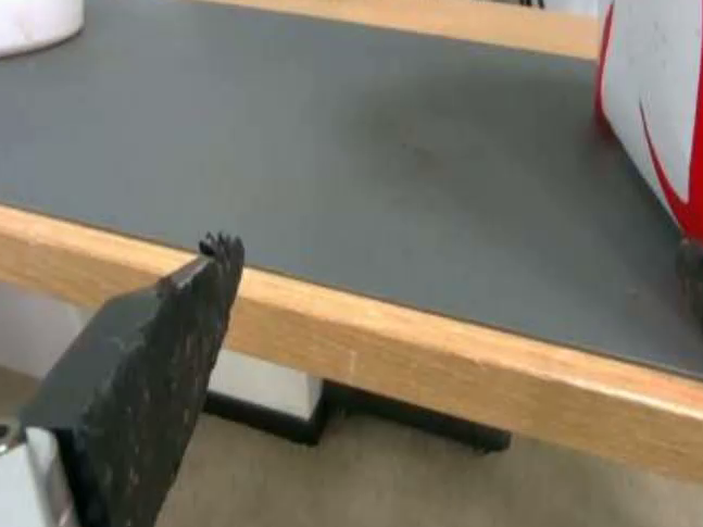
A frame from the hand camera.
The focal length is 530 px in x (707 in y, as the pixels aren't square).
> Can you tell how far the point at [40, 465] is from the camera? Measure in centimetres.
7.4 cm
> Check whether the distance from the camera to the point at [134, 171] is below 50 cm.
Yes
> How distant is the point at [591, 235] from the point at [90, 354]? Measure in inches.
9.4 in
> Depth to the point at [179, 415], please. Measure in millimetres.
103 mm
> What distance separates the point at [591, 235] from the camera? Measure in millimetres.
261 mm
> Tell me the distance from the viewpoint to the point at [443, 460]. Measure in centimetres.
116.2 cm
